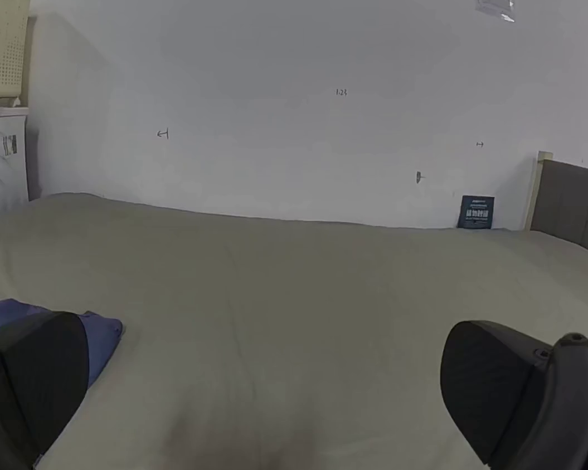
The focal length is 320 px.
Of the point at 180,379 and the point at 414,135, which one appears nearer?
the point at 180,379

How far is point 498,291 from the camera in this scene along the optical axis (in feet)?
2.214

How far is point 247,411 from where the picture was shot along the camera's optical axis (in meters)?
0.363

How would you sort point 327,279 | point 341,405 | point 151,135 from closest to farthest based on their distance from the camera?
point 341,405 → point 327,279 → point 151,135

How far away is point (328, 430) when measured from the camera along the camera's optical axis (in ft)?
1.140

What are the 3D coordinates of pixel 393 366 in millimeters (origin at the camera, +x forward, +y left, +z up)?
(460, -154, -209)

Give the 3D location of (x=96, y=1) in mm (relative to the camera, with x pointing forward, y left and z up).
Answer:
(835, 781, 890)

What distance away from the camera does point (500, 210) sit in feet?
3.987

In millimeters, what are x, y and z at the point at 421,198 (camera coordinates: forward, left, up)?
(1180, -500, 128)

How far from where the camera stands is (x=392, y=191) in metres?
1.164

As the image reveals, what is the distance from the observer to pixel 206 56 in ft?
3.142

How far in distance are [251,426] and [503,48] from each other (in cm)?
148.5

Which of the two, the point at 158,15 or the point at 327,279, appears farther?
the point at 158,15

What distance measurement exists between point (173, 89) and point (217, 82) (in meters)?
0.168

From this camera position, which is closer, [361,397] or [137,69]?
[361,397]

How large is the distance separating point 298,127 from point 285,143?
76 mm

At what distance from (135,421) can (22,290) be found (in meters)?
0.374

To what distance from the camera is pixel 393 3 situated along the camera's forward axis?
0.909m

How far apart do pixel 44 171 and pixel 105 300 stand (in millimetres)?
1012

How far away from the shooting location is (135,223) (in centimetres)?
88.7

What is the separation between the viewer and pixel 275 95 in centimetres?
102.1

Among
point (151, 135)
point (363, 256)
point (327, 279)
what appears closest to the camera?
point (327, 279)

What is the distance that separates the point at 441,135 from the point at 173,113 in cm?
101.8
